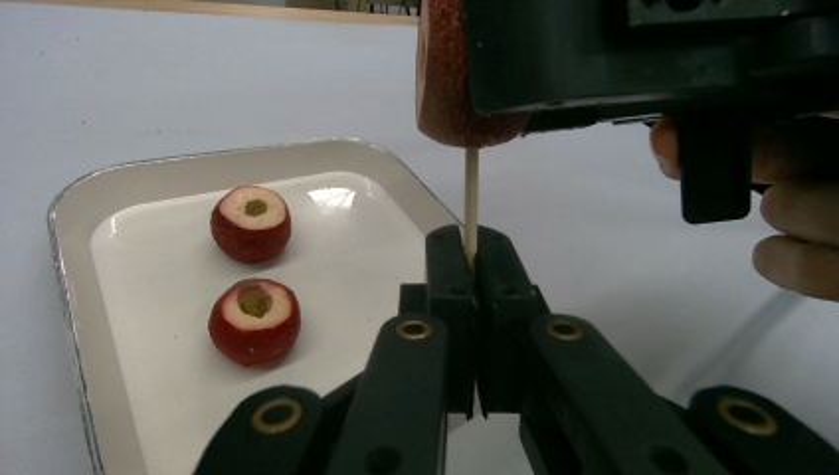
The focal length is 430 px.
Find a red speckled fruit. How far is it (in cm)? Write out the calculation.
Pixel: (254, 317)
Opposite edges: (208, 322), (299, 322)
Size in the image = 299 - 208 = 91 px
Physical size ≈ 2.8 cm
Depth = focal length × physical size / size in the image = 430 × 2.8 / 91 = 13.2 cm
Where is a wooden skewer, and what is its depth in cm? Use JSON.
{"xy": [473, 192], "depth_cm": 9.0}
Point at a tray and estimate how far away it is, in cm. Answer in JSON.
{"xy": [147, 272], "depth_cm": 16.3}
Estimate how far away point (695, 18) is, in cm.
6.0
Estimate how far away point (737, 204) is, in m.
0.146
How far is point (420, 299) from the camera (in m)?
0.087
